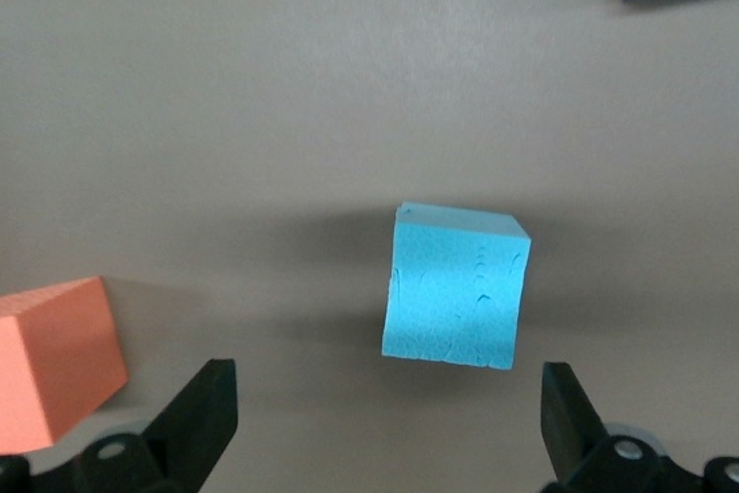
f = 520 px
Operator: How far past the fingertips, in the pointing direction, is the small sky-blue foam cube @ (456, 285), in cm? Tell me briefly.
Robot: About 5.9 centimetres, forward only.
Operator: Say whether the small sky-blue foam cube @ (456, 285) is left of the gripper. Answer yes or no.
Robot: no
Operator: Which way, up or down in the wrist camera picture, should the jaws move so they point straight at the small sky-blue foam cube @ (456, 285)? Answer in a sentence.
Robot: Move the hand up.
